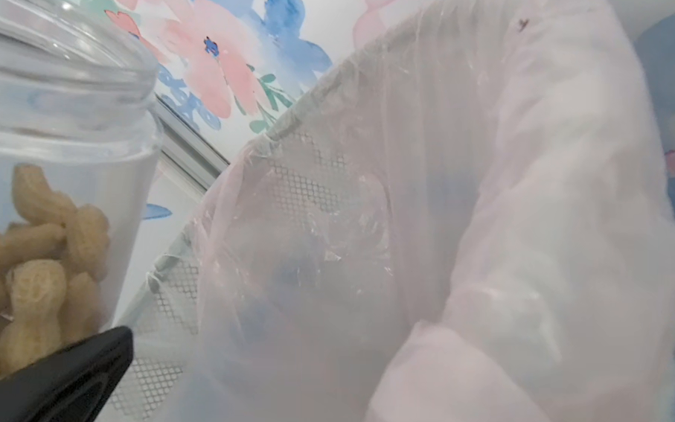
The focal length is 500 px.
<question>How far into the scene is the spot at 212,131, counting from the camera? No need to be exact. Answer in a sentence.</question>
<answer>Measured from the camera, the spot at 212,131 is 0.51 meters away.</answer>
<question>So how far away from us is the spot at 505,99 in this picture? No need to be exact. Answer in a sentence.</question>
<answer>From where the picture was taken, the spot at 505,99 is about 0.11 meters away.</answer>
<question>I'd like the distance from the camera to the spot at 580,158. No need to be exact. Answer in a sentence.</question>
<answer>The camera sees the spot at 580,158 at a depth of 0.09 meters.</answer>
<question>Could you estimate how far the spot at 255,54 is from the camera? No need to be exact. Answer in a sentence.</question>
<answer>The spot at 255,54 sits 0.39 meters from the camera.</answer>
